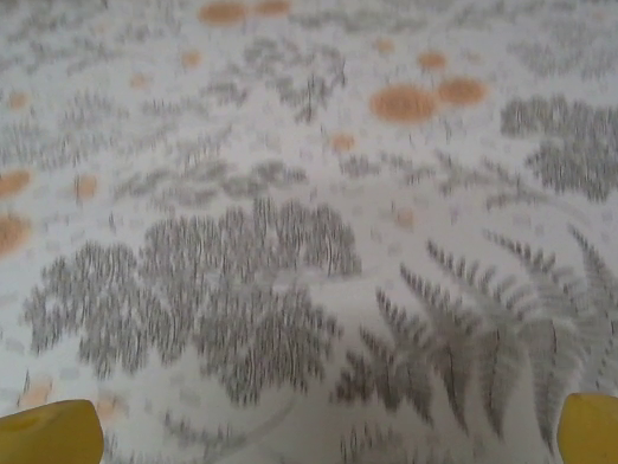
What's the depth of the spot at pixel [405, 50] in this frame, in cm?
about 33.2 centimetres
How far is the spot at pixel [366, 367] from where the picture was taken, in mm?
about 187 millimetres
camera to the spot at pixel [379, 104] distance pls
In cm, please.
about 29.4 centimetres
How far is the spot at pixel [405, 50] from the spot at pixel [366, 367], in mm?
about 240 millimetres
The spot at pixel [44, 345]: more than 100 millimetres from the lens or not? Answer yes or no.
yes
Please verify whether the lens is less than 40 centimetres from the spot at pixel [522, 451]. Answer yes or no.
yes
